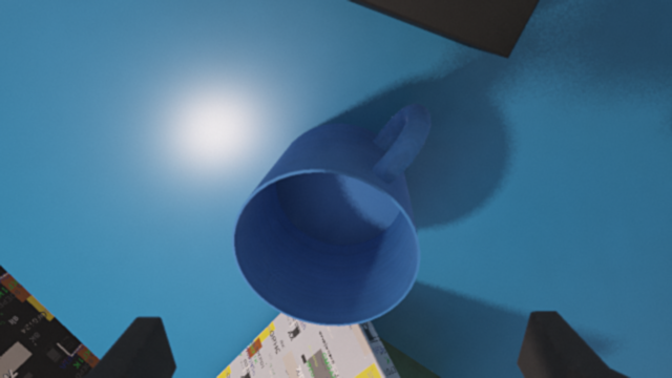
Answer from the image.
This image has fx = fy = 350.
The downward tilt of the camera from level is 63 degrees.
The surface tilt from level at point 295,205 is 0 degrees.
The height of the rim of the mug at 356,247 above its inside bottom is 6.3 cm.
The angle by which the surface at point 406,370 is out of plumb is 0 degrees.
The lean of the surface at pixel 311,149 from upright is 1 degree.
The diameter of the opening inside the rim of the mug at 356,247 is 7.7 cm.
